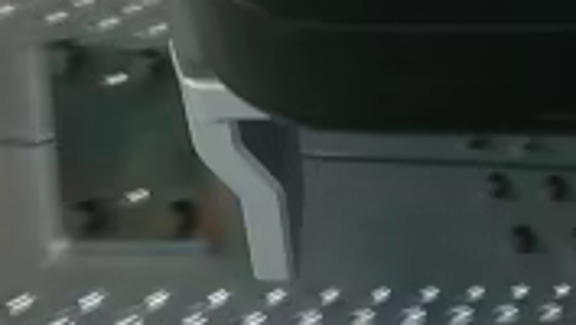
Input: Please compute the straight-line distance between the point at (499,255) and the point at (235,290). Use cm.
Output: 11.2 centimeters
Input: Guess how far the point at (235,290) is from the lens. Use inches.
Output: 13.0 inches
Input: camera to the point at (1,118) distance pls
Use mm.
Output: 358 millimeters
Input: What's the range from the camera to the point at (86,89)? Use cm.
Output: 37.7 centimeters
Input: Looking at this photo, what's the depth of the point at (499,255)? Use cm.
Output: 38.1 centimeters
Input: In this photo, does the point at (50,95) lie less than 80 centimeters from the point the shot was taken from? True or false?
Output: true
